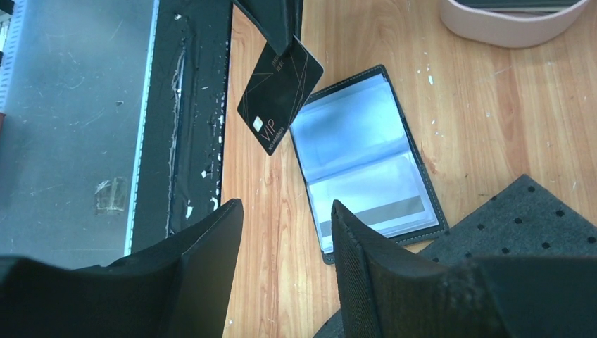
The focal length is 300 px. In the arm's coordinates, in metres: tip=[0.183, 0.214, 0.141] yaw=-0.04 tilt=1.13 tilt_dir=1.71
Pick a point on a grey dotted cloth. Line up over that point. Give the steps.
Grey dotted cloth: at (523, 224)
Going straight down, the gripper lands at: (340, 220)
Error right in the image ≈ 0.130 m
Error up in the image ≈ -0.006 m
Image right, in the arm's axes = (cos(yaw), sin(yaw)) = (cos(-0.04), sin(-0.04)) = (0.999, -0.040)
Image up, in the arm's axes = (-sin(yaw), cos(yaw)) = (0.040, 0.999)
Move = error right × image right + error up × image up = 0.130 × (0.999, -0.040) + (-0.006) × (0.040, 0.999) = (0.130, -0.011) m
New position = tip + move = (0.183, 0.214) + (0.130, -0.011) = (0.313, 0.203) m
Length of the move = √(0.130² + (-0.011)²) = 0.130 m
Lined up before the move (within 0.02 m)? 0.130 ≥ 0.02, so no
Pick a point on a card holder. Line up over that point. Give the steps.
Card holder: at (361, 165)
Going straight down, the gripper lands at: (340, 220)
Error right in the image ≈ 0.022 m
Error up in the image ≈ 0.047 m
Image right, in the arm's axes = (cos(yaw), sin(yaw)) = (cos(-0.04), sin(-0.04)) = (0.999, -0.040)
Image up, in the arm's axes = (-sin(yaw), cos(yaw)) = (0.040, 0.999)
Move = error right × image right + error up × image up = 0.022 × (0.999, -0.040) + 0.047 × (0.040, 0.999) = (0.024, 0.046) m
New position = tip + move = (0.183, 0.214) + (0.024, 0.046) = (0.207, 0.260) m
Length of the move = √(0.024² + 0.046²) = 0.052 m
Lined up before the move (within 0.02 m)? 0.052 ≥ 0.02, so no
